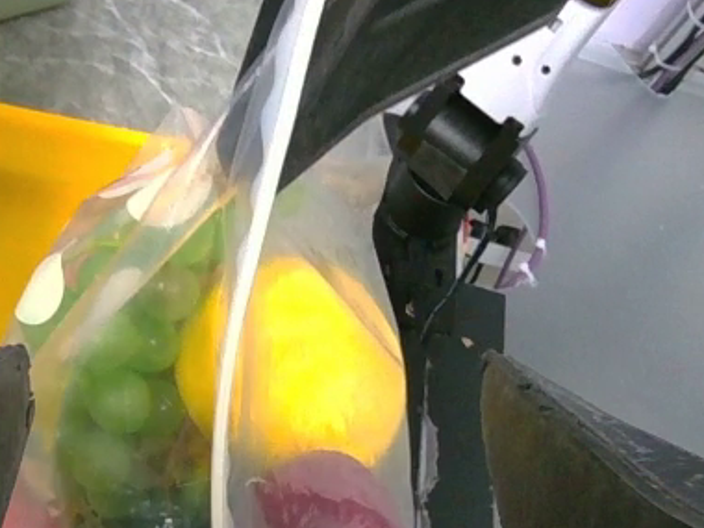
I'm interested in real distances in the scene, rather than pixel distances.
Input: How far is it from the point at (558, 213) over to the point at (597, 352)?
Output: 131 millimetres
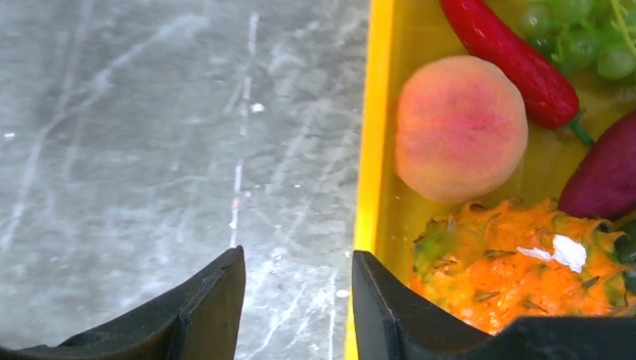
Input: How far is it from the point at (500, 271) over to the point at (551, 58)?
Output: 135 millimetres
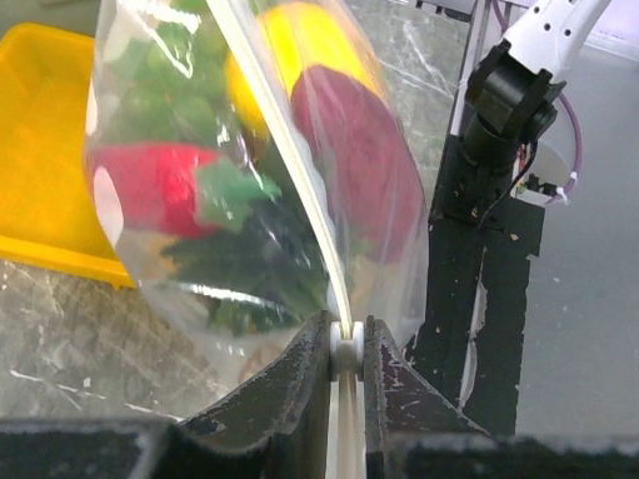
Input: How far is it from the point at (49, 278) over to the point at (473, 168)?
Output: 440 millimetres
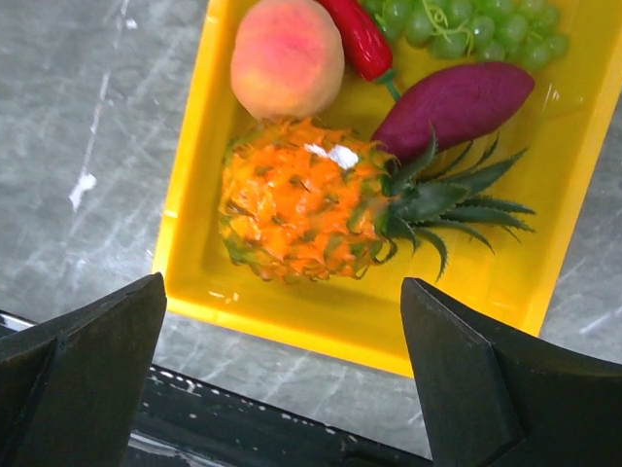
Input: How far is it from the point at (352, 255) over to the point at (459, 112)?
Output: 113 millimetres
